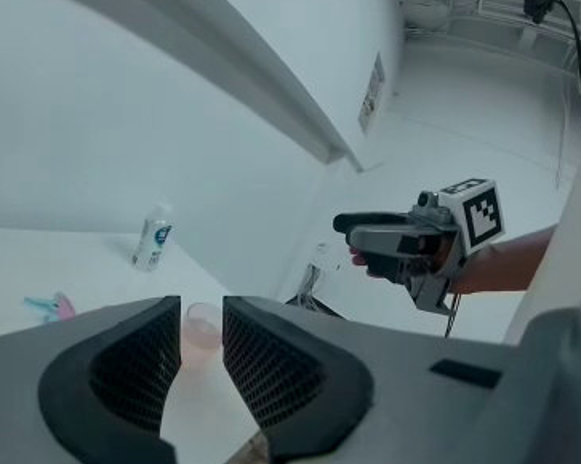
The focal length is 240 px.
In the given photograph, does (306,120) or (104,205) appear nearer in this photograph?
(104,205)

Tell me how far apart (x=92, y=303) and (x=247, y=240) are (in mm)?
1053

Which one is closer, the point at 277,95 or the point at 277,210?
the point at 277,95

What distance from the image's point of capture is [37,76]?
0.250 metres

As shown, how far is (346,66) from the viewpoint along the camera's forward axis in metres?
1.200

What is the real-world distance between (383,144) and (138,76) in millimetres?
2570

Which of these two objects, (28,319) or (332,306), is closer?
(28,319)

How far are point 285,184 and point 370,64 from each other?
109.9 cm

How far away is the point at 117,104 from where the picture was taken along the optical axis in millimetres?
449

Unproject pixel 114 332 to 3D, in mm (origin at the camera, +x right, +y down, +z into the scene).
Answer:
(-57, 38, 68)

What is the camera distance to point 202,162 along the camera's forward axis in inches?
32.28

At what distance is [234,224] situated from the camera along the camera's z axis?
1204 millimetres

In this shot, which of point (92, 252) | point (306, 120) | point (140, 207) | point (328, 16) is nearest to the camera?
point (92, 252)

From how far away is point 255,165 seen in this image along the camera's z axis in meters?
1.126

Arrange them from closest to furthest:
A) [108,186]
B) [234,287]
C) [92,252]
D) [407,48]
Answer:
1. [92,252]
2. [108,186]
3. [234,287]
4. [407,48]

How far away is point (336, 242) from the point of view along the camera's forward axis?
2.613 metres

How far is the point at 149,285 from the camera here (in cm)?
50.2

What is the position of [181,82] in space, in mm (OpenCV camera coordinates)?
(-304, -449, 581)

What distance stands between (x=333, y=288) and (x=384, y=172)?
1322mm

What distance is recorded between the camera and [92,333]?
6.3cm

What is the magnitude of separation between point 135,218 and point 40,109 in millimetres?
445

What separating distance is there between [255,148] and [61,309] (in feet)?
3.172

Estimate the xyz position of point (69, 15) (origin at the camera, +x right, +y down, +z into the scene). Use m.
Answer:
(-0.441, -0.464, 0.236)
